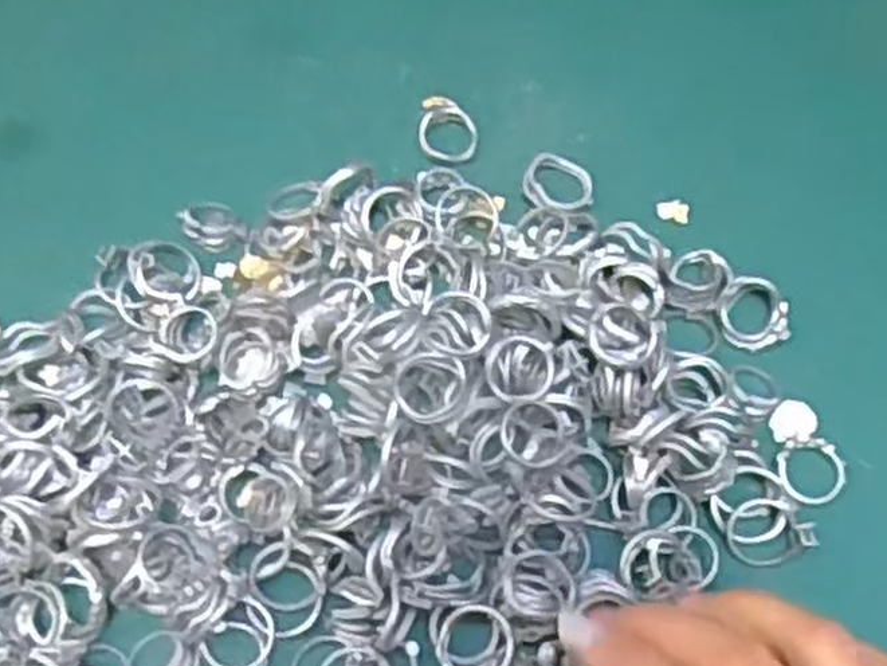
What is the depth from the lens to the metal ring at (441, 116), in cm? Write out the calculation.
Edge pixels: (447, 97), (447, 165)
Real size across the view ≈ 2.3 cm
Size in the image = 165 - 97 = 68 px
Focal length ≈ 1060 px
Distance from the camera = focal length × real size / size in the image = 1060 × 2.3 / 68 = 35.9 cm
